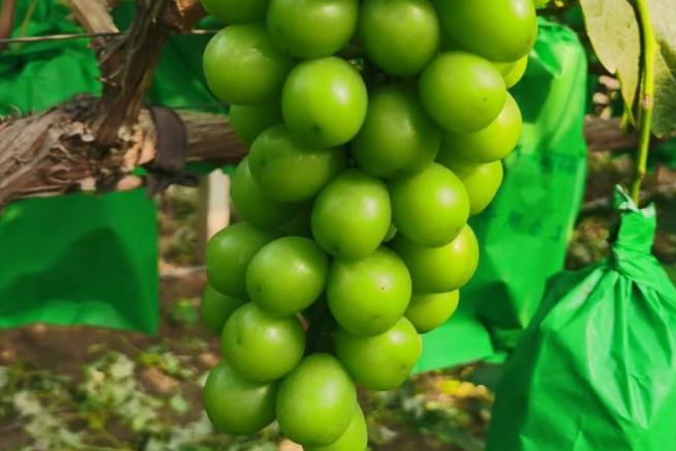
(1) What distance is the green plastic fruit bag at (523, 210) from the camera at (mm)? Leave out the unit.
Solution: 539
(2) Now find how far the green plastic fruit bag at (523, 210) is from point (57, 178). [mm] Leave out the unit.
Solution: 185
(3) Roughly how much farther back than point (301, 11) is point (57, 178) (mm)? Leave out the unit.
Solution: 187
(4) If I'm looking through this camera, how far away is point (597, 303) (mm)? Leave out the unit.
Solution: 437
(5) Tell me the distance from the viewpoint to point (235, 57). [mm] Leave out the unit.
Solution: 350
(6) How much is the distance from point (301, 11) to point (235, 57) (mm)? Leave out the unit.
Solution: 28
